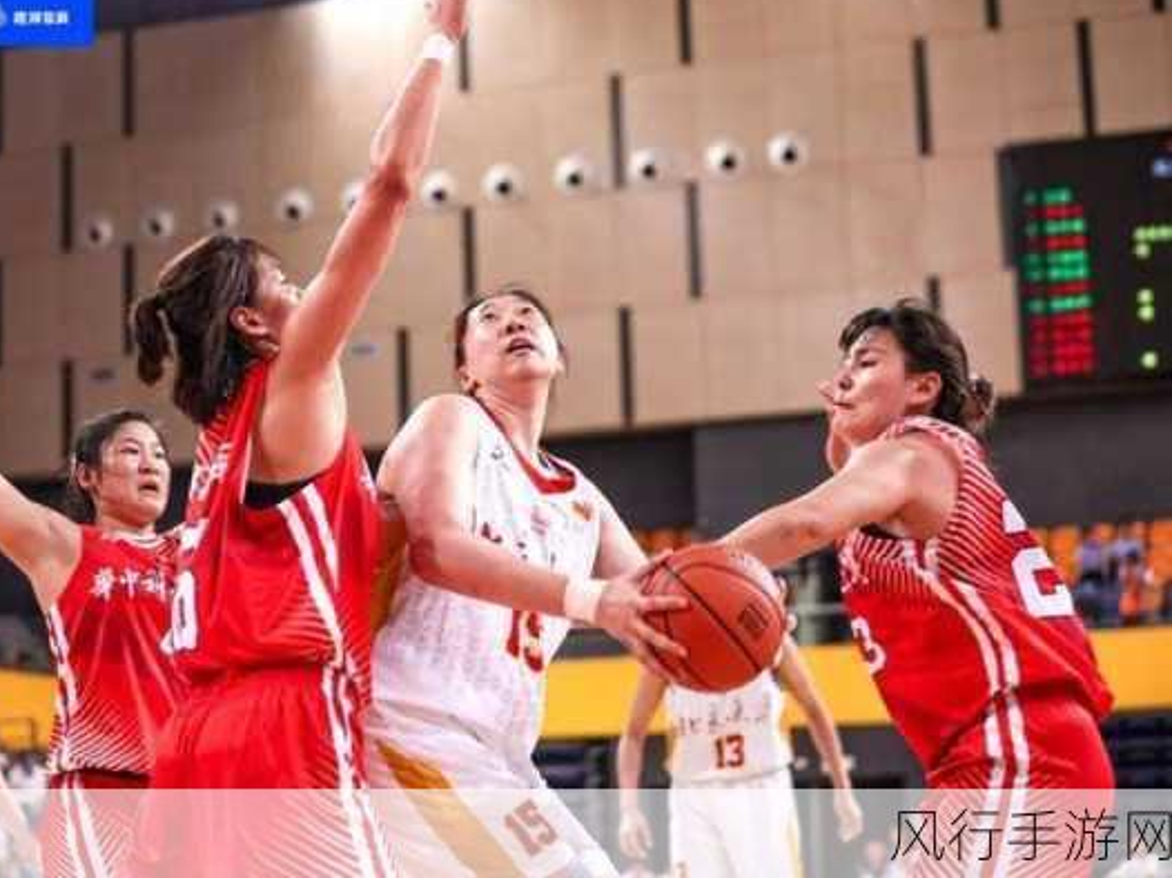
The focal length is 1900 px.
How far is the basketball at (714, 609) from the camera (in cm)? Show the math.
Endpoints: (714, 543), (714, 693)
True span: about 26.1 cm
Apparent span = 693 - 543 = 150 px
Distance = focal length * true span / apparent span = 1900 * 26.1 / 150 = 330.6 cm
